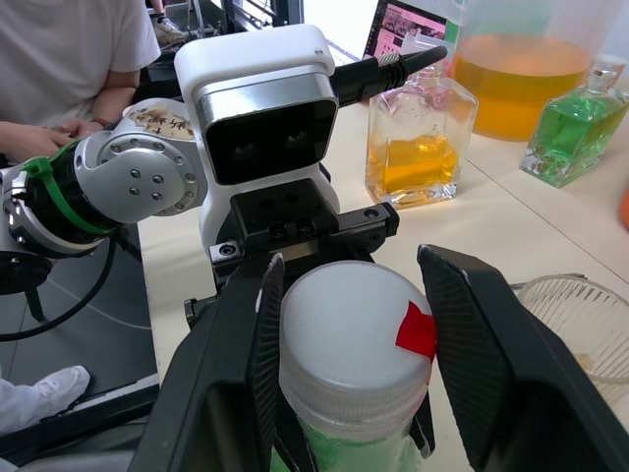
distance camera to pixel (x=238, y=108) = 0.10 m
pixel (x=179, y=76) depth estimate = 0.11 m
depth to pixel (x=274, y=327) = 0.08 m
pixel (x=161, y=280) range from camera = 0.35 m
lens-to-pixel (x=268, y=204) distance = 0.15 m
